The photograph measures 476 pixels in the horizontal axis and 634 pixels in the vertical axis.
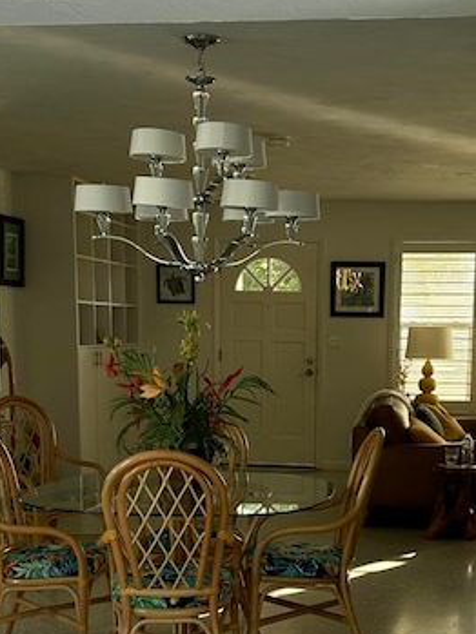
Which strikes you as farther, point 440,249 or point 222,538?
point 440,249

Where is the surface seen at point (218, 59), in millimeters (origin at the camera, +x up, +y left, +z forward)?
(1019, 70, 4683)

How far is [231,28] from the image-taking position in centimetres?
419

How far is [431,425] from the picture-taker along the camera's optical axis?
7911 millimetres

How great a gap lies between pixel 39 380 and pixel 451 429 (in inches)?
122

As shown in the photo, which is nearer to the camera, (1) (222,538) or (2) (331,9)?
(2) (331,9)

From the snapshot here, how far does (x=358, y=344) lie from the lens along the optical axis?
33.1 feet

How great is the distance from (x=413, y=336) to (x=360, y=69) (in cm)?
515

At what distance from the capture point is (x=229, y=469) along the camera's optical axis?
4824mm

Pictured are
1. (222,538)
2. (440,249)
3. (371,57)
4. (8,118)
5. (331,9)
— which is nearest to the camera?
(331,9)

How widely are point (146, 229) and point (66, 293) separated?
225 cm

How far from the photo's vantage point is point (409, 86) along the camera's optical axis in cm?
507

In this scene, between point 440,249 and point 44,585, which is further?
point 440,249

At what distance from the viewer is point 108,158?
25.2ft

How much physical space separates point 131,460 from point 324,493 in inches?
40.2

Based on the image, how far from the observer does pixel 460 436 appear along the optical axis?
25.9 ft

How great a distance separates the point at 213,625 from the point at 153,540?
387 millimetres

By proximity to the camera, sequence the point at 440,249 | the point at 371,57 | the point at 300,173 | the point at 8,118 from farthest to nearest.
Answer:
the point at 440,249 → the point at 300,173 → the point at 8,118 → the point at 371,57

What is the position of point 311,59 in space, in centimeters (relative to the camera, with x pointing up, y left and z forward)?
(101, -30, 462)

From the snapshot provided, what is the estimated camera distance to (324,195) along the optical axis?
959cm

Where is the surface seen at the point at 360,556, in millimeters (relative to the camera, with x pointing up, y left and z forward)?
(-1427, -730, 6516)

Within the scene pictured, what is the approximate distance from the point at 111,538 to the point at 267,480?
3.91ft

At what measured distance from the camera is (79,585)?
174 inches
